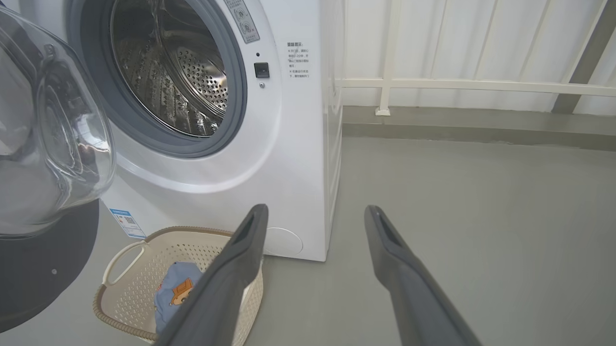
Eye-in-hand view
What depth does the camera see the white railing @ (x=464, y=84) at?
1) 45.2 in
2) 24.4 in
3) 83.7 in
1
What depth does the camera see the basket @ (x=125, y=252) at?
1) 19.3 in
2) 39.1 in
1
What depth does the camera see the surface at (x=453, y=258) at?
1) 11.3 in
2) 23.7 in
2
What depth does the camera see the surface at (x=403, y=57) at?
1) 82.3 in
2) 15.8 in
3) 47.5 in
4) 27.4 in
3
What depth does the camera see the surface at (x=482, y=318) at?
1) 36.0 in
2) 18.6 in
2
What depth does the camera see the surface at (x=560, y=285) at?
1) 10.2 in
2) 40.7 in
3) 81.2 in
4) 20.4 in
4
